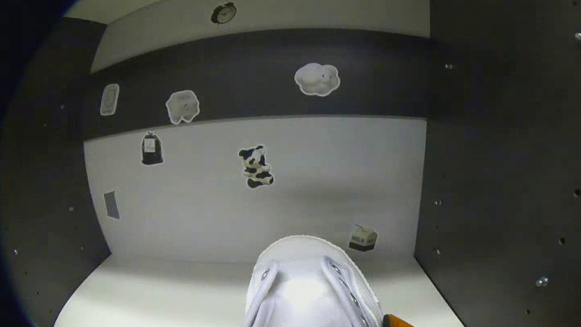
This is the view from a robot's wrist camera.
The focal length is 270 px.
distant one of the surface at column 580, row 241, the surface at column 186, row 254:
The surface at column 186, row 254
the surface at column 312, row 190 z-depth:
0.314 m
est. distance the surface at column 465, row 320 to the surface at column 580, row 241:
0.166 m
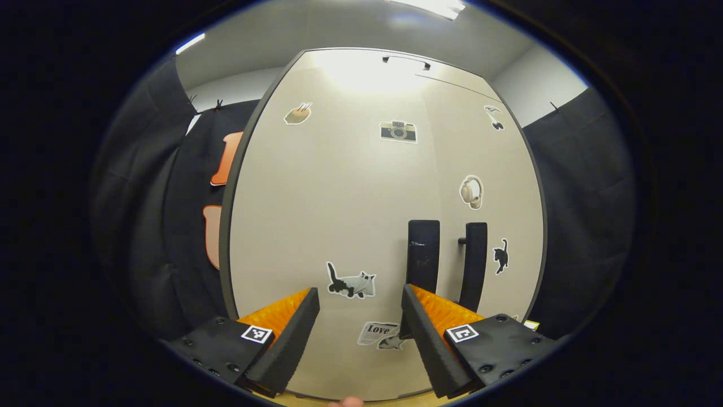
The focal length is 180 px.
distant one of the surface at column 324, row 142, the surface at column 245, row 251:
The surface at column 324, row 142
the surface at column 344, row 125 z-depth:
0.228 m
est. distance the surface at column 300, row 328 to the surface at column 324, row 142:
0.228 m
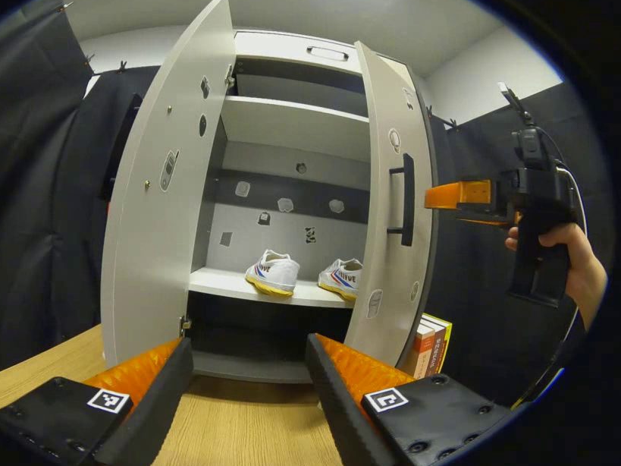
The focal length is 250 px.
distant one of the surface at column 117, row 271, the surface at column 239, row 260:
The surface at column 239, row 260
the surface at column 291, row 89 z-depth:
0.636 m
est. distance the surface at column 239, row 260 to the surface at column 126, row 72:
1.295 m
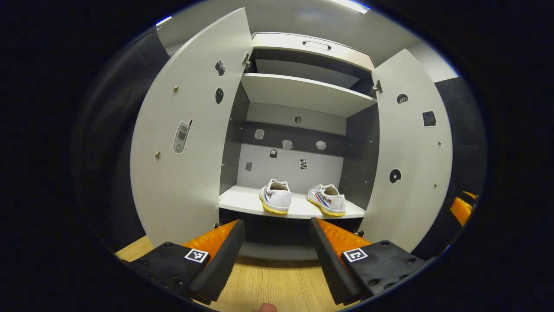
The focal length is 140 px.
distant one of the surface at column 327, row 154, the surface at column 189, row 118:
The surface at column 327, row 154
the surface at column 391, row 182 z-depth:
0.281 m
est. distance the surface at column 189, row 118 to the surface at column 170, row 212:
0.166 m
